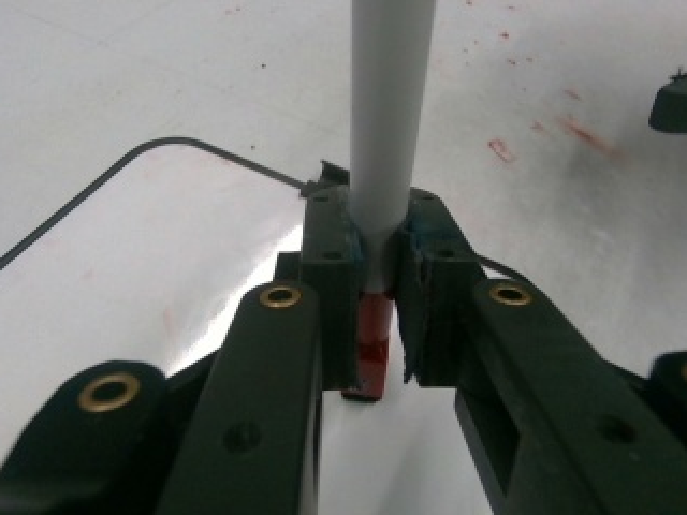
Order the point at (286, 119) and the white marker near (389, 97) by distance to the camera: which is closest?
The white marker near (389, 97).
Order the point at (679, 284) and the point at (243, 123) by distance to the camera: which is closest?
The point at (679, 284).
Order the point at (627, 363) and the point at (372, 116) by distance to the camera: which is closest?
The point at (372, 116).
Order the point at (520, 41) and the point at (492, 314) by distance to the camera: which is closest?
The point at (492, 314).
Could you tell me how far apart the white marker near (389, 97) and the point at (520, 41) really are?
9.2 inches.
